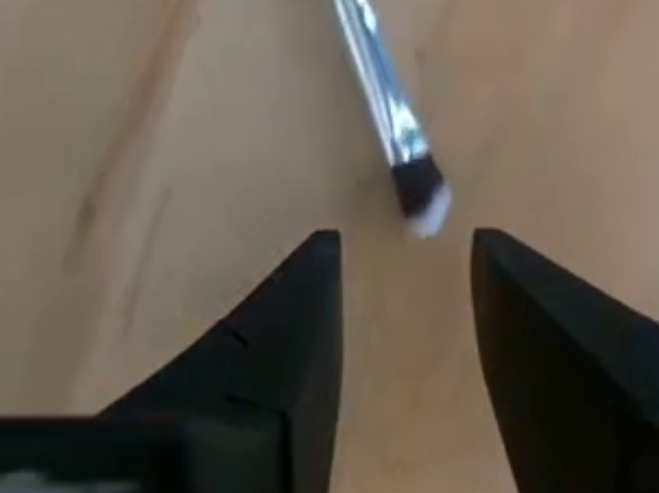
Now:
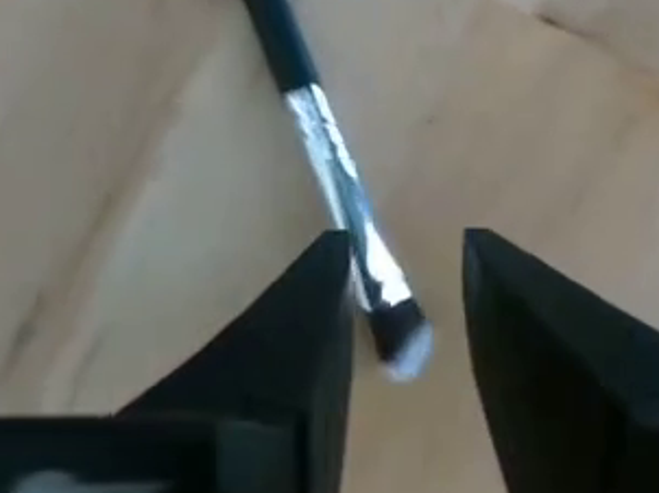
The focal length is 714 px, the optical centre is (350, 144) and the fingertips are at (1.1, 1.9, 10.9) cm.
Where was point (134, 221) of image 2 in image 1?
[177, 90]
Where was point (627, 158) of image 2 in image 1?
out of view
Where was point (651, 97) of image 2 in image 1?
out of view
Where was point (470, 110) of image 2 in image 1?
out of view
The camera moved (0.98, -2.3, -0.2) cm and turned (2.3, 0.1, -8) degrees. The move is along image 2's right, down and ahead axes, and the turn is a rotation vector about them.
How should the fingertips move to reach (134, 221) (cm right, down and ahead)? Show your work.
Same point in image 1: (177, 90)
Lens distortion: small
With the camera's turn undone = (177, 90) rotated by (-2.3, -0.1, 8) degrees = (183, 95)
Parallax in y = 95 - 221 = -126 px
Pixels from centre = 95 - 144 = -49 px
Depth = (focal length * move down - pixels from centre * move ahead) / parallax = (714 * (-2.3) - (-49) * (-0.2)) / (-126) = (-1642.2 - 9.8) / (-126) = -1652 / (-126) = 13.1 cm
Right of the camera = (x - centre x) * depth / focal length = (134 - 350) * 13.1 / 714 = -4.0 cm
Down from the camera = (y - centre y) * depth / focal length = (221 - 144) * 13.1 / 714 = 1.4 cm
From the fingertips = (right, down, depth) - fingertips = (-4.0, 1.4, 13.1) - (1.1, 1.9, 10.9) = (-5.1, -0.5, 2.2) cm
Would closing now pinch that exact spot? no
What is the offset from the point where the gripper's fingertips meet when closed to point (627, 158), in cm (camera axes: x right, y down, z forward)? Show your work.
Same point in image 1: out of view, so can't triangulate
Depth by eye: about 13.3 cm
Right of the camera = (x - centre x) * depth / focal length = (627 - 350) * 13.3 / 714 = 5.2 cm
Down from the camera = (y - centre y) * depth / focal length = (158 - 144) * 13.3 / 714 = 0.3 cm
From the fingertips = (right, down, depth) - fingertips = (5.2, 0.3, 13.3) - (1.1, 1.9, 10.9) = (4.1, -1.6, 2.4) cm
Would closing now pinch that exact spot? no
